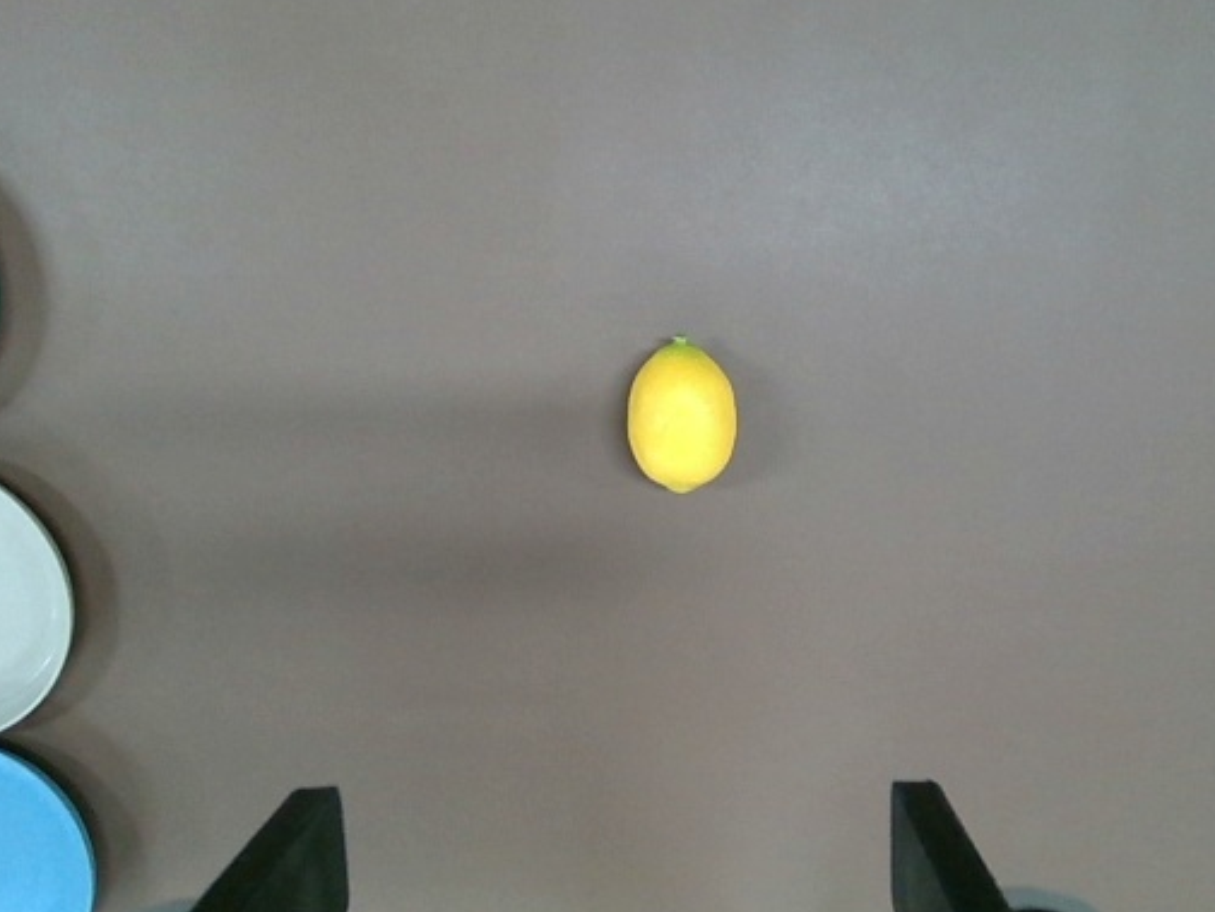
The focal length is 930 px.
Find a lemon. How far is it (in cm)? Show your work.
Position in the image: (684, 419)
Edge pixels: (683, 338), (683, 492)
Span in pixels = 492 − 338 = 154 px
Real span ≈ 8.7 cm
Depth = focal length × real span ÷ span in pixels = 930 × 8.7 ÷ 154 = 52.5 cm
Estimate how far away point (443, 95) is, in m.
0.526
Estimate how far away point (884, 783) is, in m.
0.613
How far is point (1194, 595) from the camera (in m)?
0.581
